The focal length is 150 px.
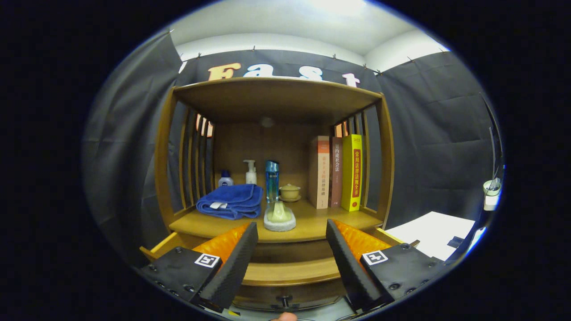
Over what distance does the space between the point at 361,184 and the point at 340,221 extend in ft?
0.50

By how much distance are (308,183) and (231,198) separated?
0.35m

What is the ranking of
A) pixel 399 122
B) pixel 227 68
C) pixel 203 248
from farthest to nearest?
pixel 399 122
pixel 227 68
pixel 203 248

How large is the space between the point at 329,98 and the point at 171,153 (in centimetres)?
103.0

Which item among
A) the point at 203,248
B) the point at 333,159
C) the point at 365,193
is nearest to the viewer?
the point at 203,248

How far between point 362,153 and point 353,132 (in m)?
0.13

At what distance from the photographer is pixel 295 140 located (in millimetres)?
635

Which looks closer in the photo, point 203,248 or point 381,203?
point 203,248

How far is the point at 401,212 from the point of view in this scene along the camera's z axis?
1021mm

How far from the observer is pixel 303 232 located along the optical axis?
29.6 centimetres

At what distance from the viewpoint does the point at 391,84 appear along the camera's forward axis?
1.05 m

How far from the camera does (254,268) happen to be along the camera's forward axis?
0.874ft

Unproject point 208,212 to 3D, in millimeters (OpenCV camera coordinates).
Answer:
(-230, 149, 349)

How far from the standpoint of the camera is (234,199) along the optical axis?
1.255 feet

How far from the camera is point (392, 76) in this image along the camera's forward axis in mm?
1061

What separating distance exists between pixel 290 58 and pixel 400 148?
1.33 metres

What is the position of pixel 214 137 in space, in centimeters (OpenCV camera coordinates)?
(-33.2, -14.6, 57.0)

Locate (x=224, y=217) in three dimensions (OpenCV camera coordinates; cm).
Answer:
(-18.0, 16.1, 34.9)

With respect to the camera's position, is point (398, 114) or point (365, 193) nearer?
point (365, 193)

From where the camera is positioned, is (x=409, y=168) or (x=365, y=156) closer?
(x=365, y=156)

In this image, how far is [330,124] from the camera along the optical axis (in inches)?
24.37

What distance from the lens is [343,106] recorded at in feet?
1.35

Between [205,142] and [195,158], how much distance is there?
0.10m
